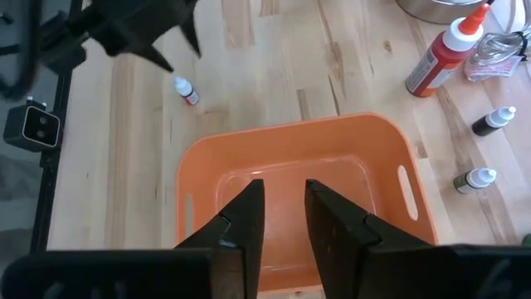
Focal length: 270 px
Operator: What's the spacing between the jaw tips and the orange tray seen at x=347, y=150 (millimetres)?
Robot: ~204mm
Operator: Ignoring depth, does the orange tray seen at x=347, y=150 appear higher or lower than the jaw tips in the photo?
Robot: higher
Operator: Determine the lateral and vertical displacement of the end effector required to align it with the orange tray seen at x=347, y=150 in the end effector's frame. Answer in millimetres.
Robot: 80mm right; 51mm down
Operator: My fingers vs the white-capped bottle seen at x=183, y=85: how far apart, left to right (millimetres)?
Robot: 107mm left
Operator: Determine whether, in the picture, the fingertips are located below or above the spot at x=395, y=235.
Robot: above
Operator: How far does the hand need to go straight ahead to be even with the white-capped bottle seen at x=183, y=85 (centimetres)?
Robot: ~23.2cm
